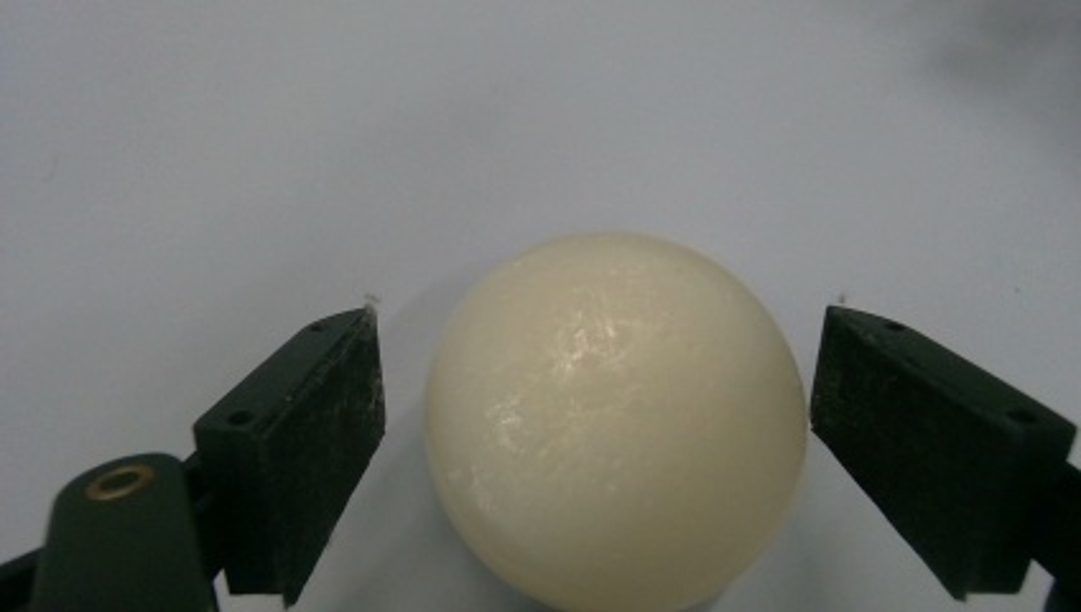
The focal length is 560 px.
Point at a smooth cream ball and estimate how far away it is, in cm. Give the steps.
Pixel: (618, 424)
Edge pixels: (427, 423), (804, 423)
Span in the image = 804 - 427 = 377 px
Physical span ~ 6.2 cm
Depth = focal length * physical span / span in the image = 560 * 6.2 / 377 = 9.2 cm
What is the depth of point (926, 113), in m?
0.165
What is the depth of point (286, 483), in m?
0.067
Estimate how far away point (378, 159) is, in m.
0.153
